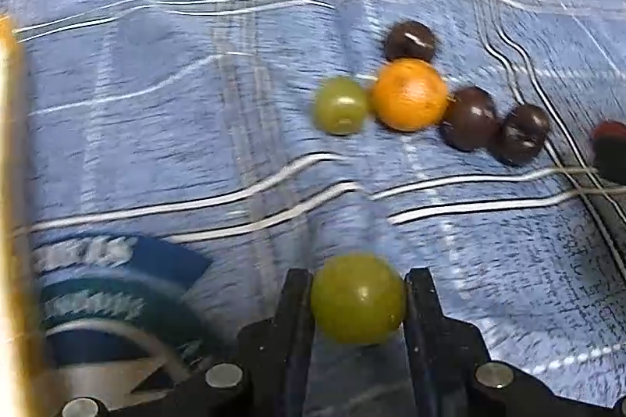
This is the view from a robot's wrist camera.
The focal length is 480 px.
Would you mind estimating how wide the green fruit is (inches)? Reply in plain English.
Probably around 1 inch.
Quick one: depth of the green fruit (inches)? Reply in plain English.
I'd estimate 4 inches.
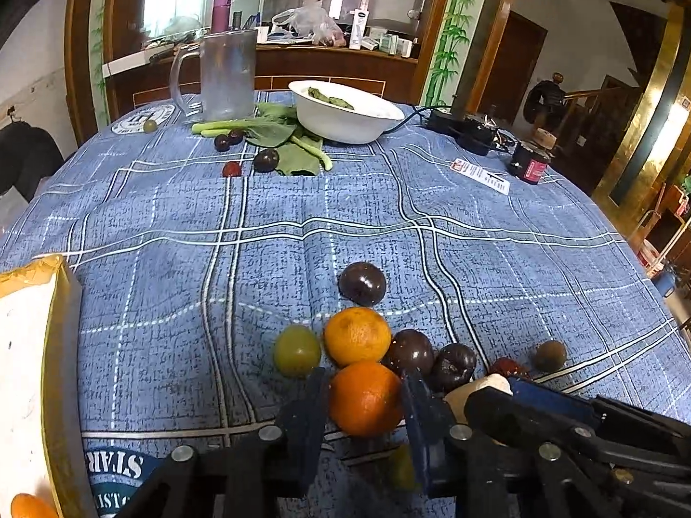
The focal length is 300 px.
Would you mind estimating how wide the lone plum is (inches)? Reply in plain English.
Probably around 1 inch.
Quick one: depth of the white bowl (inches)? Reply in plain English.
I'd estimate 11 inches.
